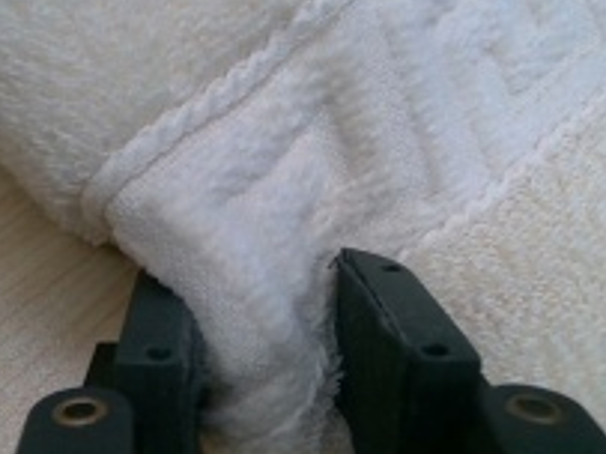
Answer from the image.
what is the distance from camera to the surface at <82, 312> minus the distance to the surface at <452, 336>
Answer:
3.2 centimetres.
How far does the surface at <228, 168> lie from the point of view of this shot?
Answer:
9.3 centimetres.
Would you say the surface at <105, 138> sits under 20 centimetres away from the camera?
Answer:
Yes.
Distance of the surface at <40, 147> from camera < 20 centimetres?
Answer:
Yes.
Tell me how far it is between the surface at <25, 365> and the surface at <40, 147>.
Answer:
3.8 centimetres.
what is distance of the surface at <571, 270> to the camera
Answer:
10.8 centimetres.
